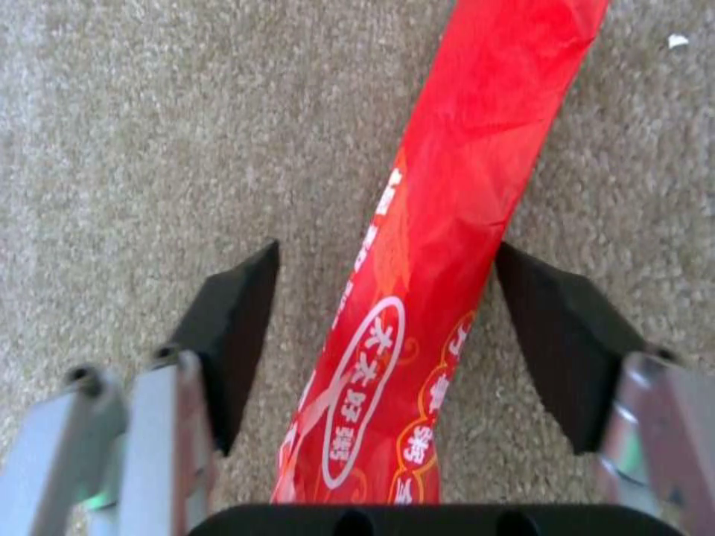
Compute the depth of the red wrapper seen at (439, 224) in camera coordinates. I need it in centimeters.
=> about 11.4 centimeters
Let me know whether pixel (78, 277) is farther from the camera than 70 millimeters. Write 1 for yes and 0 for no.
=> 1
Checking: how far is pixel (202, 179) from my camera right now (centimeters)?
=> about 16.0 centimeters
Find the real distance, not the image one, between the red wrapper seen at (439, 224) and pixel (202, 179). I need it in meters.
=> about 0.107 meters
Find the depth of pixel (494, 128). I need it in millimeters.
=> about 114 millimeters
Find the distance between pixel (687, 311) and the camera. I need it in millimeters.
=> about 125 millimeters
